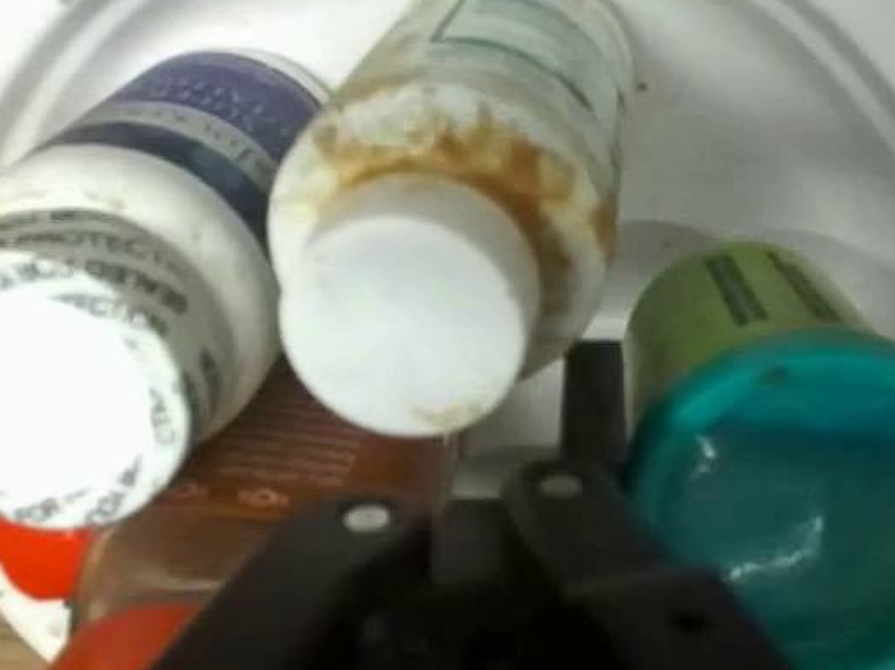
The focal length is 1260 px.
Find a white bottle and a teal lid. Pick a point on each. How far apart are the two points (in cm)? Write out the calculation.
White bottle: at (450, 181), depth ≈ 13.8 cm
Teal lid: at (816, 473), depth ≈ 15.4 cm
Difference across the image ≈ 5.6 cm
Depth difference = 15.4 - 13.8 = 1.6 cm
Total distance = sqrt(difference across the image^2 + depth difference^2) = sqrt(5.6^2 + 1.6^2) = 5.8 cm
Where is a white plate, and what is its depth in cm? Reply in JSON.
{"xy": [839, 138], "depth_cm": 21.4}
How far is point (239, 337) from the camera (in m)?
0.169
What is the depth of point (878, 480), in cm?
15.4
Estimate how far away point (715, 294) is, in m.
0.173
